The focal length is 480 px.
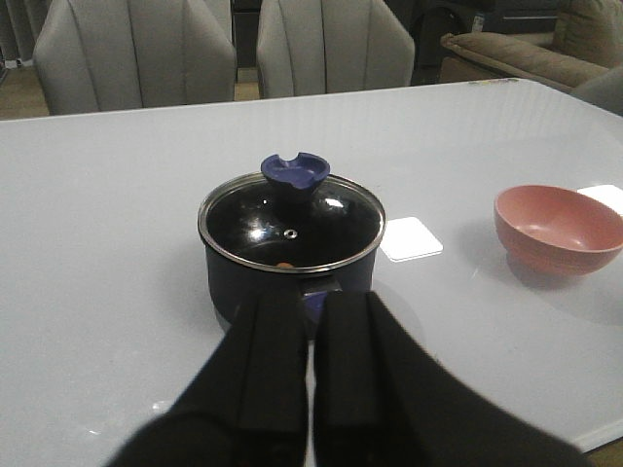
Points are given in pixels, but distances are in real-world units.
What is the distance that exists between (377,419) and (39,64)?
1.15m

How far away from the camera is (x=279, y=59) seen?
1229 millimetres

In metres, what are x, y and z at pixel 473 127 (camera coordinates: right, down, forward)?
(0.303, -0.162, 0.905)

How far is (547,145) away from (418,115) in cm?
23.8

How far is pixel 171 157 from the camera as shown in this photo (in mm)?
731

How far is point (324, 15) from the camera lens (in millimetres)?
1329

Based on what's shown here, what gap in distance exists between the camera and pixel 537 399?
0.39m

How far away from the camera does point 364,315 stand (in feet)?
0.36

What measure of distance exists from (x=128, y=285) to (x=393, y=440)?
17.97 inches

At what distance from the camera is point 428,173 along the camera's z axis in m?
0.73

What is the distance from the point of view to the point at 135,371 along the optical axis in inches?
15.70

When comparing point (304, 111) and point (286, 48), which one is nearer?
point (304, 111)

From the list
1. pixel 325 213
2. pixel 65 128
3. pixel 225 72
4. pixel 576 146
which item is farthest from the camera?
pixel 225 72

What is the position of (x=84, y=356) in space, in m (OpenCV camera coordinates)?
(-0.192, 0.120, 0.408)

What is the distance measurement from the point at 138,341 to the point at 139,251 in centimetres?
13.5

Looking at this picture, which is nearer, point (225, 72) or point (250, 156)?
point (250, 156)

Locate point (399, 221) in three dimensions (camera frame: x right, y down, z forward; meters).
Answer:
(0.111, 0.009, 0.609)

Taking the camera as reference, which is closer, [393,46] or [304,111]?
[304,111]

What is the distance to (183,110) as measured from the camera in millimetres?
891

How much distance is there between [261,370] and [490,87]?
3.834ft

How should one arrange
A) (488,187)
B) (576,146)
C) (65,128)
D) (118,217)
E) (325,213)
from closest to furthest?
1. (325,213)
2. (118,217)
3. (488,187)
4. (65,128)
5. (576,146)

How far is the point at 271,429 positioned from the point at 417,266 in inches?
18.66

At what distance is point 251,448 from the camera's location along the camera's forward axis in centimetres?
7.3
